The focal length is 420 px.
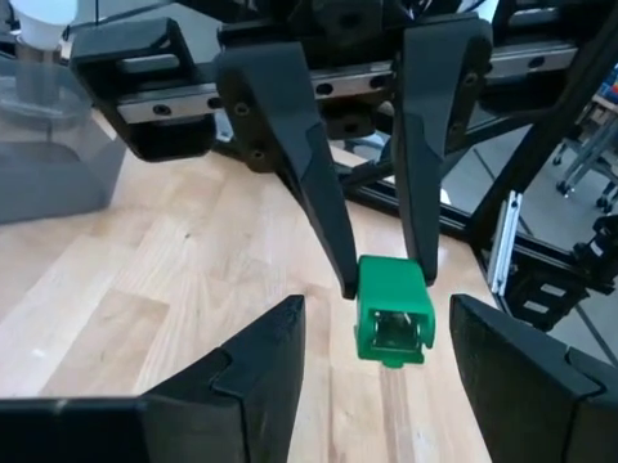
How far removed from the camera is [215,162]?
55.1 cm

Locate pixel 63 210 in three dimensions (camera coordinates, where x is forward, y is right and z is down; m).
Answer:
(0.373, -0.211, -0.018)

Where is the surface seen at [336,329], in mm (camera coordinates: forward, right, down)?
(385, 26, 91)

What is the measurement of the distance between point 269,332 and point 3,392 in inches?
9.88

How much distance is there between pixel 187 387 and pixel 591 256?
0.781 metres

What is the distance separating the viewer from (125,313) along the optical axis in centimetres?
32.3

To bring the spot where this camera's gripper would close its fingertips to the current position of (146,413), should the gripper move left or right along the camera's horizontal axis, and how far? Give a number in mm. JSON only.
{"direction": "left", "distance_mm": 32}

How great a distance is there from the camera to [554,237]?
298.6 cm

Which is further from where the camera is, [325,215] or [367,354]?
[325,215]

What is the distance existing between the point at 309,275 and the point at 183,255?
0.414 ft

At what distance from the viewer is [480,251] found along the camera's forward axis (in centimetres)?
62.5

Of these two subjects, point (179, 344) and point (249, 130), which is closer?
point (249, 130)

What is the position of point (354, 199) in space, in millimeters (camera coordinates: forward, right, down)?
(601, 67, -46)

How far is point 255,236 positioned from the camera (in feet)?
1.497

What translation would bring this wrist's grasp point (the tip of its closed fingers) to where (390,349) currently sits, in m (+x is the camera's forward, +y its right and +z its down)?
(-0.013, 0.001, 0.007)

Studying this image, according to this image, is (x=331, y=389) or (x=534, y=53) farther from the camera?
(x=331, y=389)

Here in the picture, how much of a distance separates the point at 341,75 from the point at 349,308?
29.6 cm

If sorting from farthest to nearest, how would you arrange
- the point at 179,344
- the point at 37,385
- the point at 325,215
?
the point at 179,344 → the point at 37,385 → the point at 325,215

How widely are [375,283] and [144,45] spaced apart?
0.339 ft

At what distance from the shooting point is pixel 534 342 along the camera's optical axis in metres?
0.073

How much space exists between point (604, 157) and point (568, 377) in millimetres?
4715

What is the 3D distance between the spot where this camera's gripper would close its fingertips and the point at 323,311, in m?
0.298

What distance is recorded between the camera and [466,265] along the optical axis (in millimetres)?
573

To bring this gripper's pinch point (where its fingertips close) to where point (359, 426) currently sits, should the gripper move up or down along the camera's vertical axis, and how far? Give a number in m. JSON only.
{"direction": "down", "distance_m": 0.128}

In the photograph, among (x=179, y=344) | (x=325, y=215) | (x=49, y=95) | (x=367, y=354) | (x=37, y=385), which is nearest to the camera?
(x=367, y=354)

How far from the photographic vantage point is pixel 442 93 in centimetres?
13.1

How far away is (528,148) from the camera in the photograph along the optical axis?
54.8 cm
